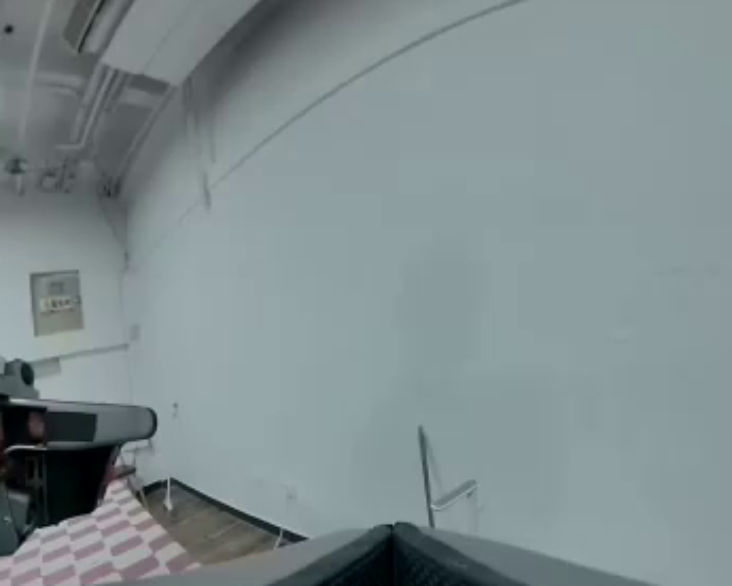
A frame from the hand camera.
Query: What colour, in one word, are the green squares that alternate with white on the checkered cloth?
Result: Pink
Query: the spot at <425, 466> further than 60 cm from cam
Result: yes
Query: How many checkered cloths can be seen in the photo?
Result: Just one
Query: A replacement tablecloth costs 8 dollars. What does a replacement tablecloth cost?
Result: 8 dollars
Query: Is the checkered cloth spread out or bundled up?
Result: Spread out
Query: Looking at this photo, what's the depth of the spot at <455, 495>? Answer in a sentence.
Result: The camera sees the spot at <455, 495> at a depth of 50.8 cm.
